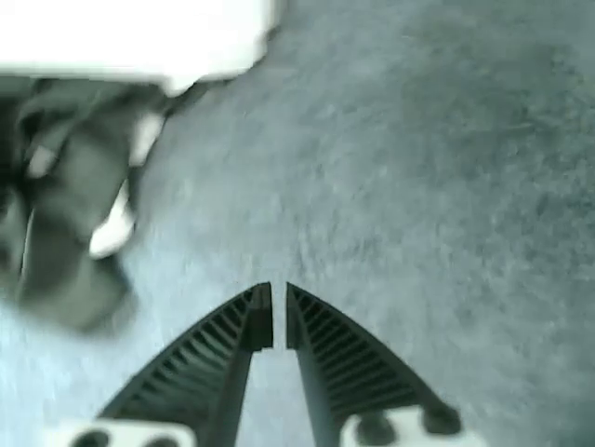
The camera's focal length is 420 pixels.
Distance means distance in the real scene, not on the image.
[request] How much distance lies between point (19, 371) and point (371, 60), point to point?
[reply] 0.335 m
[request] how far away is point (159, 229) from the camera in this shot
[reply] 0.281 m
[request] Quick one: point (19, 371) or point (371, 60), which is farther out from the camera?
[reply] point (19, 371)
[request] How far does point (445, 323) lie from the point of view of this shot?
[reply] 0.240 m
